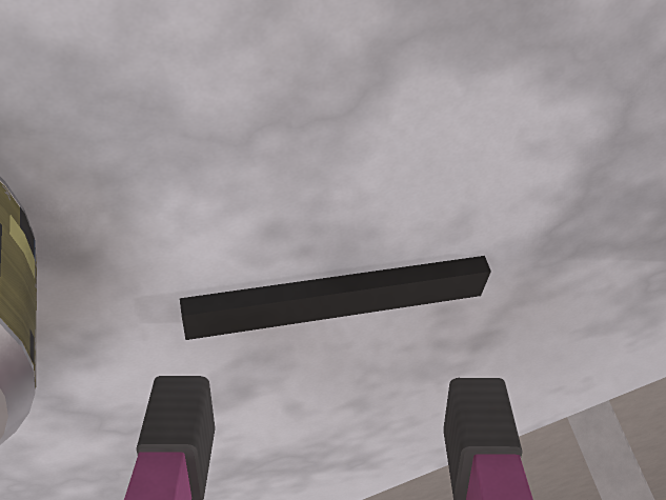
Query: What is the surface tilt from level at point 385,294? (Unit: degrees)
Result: 0°
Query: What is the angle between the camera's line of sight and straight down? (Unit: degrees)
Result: 56°
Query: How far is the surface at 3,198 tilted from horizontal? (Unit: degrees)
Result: 90°
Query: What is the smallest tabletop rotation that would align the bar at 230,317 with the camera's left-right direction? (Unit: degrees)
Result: 4°
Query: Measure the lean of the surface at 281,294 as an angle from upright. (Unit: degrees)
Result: 0°
